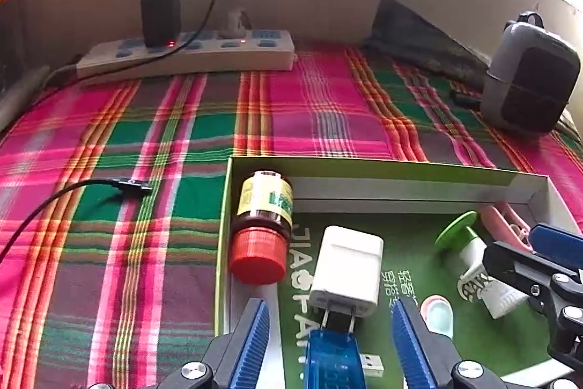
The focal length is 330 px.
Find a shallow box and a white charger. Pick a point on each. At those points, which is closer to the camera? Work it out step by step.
Shallow box: pixel (385, 177), depth ≈ 20.8 cm
White charger: pixel (347, 273), depth ≈ 16.2 cm
Comparison: 16.2 < 20.8
Closer: white charger
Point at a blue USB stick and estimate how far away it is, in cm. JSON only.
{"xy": [333, 385], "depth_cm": 10.9}
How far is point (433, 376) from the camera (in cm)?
7.5
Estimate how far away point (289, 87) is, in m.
0.318
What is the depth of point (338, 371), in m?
0.119
